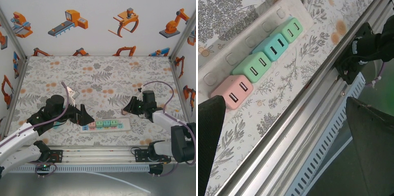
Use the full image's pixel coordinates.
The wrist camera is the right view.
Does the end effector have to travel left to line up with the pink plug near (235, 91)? yes
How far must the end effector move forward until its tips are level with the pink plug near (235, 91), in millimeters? 51 millimeters
